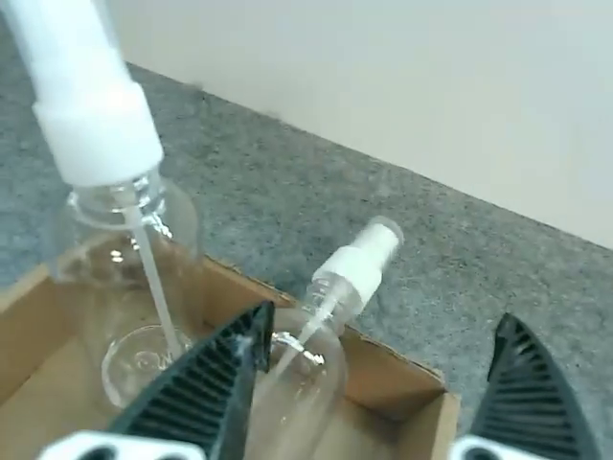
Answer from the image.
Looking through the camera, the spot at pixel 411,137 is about 29.2 centimetres away.
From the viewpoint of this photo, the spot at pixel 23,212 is 22.2 centimetres away.
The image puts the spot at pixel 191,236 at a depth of 12.4 centimetres.
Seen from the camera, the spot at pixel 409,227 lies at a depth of 26.6 centimetres.
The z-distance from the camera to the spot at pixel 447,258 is 25.4 centimetres.
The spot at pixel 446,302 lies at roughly 23.2 centimetres from the camera.
